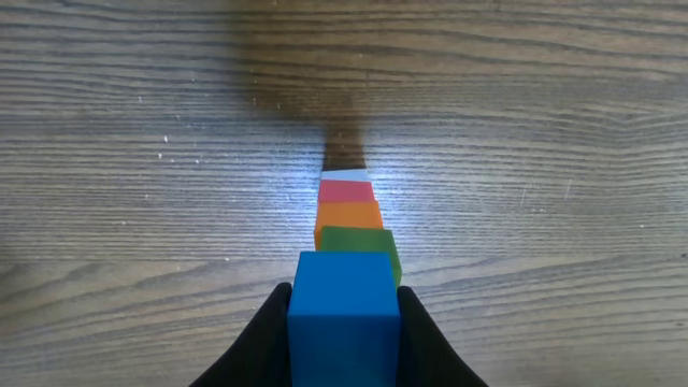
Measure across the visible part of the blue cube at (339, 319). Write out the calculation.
True span ~ 2.5 cm
Opposite edges: (287, 319), (400, 319)
Span in the image = 400 - 287 = 113 px
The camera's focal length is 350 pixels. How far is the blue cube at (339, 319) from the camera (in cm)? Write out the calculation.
Distance from the camera = focal length * true span / span in the image = 350 * 2.5 / 113 = 7.7 cm
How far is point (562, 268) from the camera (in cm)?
23.1
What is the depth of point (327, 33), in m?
0.175
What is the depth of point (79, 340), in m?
0.248
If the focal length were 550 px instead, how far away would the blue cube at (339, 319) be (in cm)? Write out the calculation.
Distance from the camera = focal length * true span / span in the image = 550 * 2.5 / 113 = 12.2 cm
